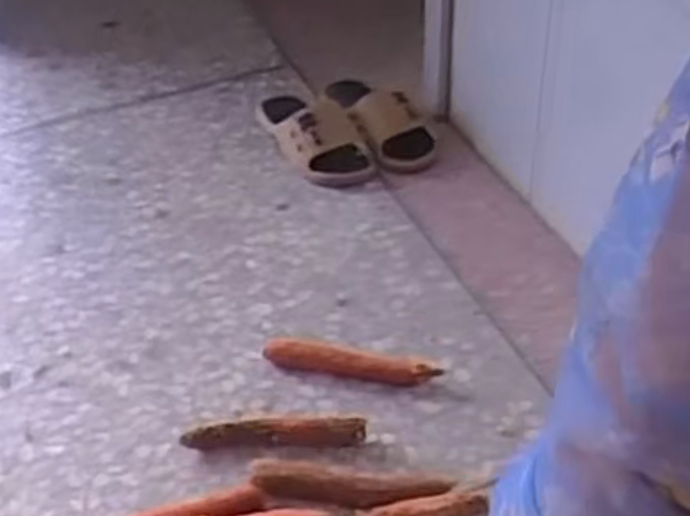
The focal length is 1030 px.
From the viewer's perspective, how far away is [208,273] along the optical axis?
1.43m

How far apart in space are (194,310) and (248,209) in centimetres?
21.9

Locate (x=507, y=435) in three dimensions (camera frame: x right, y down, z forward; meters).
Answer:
(0.185, 0.201, 1.198)

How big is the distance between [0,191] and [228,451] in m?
0.69

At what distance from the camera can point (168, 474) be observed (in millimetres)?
1158

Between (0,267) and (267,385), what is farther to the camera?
(0,267)

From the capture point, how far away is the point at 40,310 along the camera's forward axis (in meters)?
1.39

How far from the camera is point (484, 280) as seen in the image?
141.8 centimetres

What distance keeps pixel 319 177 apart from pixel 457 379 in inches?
18.39

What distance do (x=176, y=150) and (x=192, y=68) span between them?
28.6 centimetres

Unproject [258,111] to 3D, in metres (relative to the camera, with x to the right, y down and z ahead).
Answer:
(-0.147, -0.250, 1.753)

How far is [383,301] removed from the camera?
1382 mm

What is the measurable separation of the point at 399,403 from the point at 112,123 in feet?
2.65

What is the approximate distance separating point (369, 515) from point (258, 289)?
16.27 inches

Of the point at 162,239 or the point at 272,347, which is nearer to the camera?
the point at 272,347

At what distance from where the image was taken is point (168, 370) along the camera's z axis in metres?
1.29

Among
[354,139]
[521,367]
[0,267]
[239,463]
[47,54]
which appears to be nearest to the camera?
[239,463]

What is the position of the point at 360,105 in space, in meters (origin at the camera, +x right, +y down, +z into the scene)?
(0.024, -0.243, 1.654)

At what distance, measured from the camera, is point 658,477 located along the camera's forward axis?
26.5 centimetres

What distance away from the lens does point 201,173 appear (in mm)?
1629

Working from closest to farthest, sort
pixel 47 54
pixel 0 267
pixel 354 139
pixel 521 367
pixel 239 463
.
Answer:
pixel 239 463
pixel 521 367
pixel 0 267
pixel 354 139
pixel 47 54

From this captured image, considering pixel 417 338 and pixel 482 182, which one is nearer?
pixel 417 338

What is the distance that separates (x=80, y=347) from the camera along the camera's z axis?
4.351 ft
